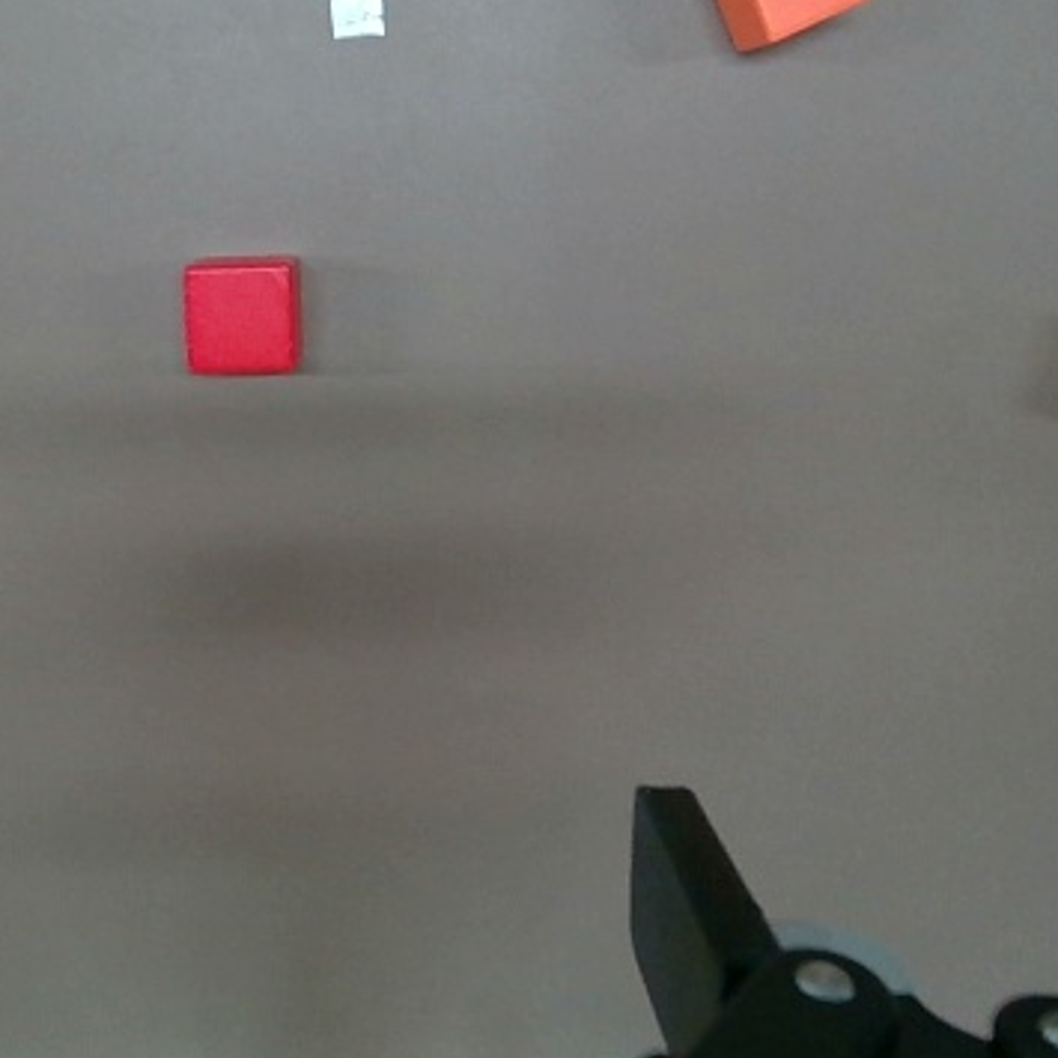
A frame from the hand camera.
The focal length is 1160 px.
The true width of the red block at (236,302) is 52 mm.
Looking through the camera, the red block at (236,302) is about 527 mm away.
